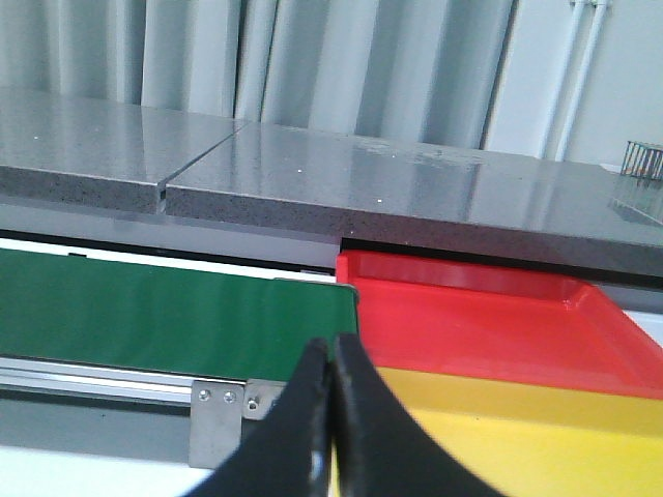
Tell me how far it is between the spot at pixel x=321, y=279 and the spot at pixel x=371, y=229. I need it in inches. A rough figure will do. Format: JSON
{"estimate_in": 3}

So how far is the spot at pixel x=280, y=452 from the spot at pixel x=261, y=359? I need it in inches. A rough figure will do. Format: JSON
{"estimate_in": 11}

How far back from the lens is the spot at pixel x=321, y=279? I need it in inches. A rough figure will do. Format: JSON
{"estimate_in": 25}

So which is further, the spot at pixel x=261, y=359 or the spot at pixel x=280, y=452? Format: JSON
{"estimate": "spot at pixel x=261, y=359"}

Estimate the distance between the camera and the spot at pixel x=470, y=403. I need it in inches. A rough figure will do. Format: JSON
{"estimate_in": 17}

Give the depth of the spot at pixel x=650, y=391 relative to the camera. I need it in inches. A rough figure will do. Format: JSON
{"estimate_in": 17}

Relative to the camera, is the spot at pixel x=180, y=371 farther off than the spot at pixel x=371, y=229? Format: JSON
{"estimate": false}

What's the length of the vector from the spot at pixel x=470, y=403 to the spot at pixel x=650, y=391? I need it in inches. A rough figure will do. Format: JSON
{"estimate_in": 6}

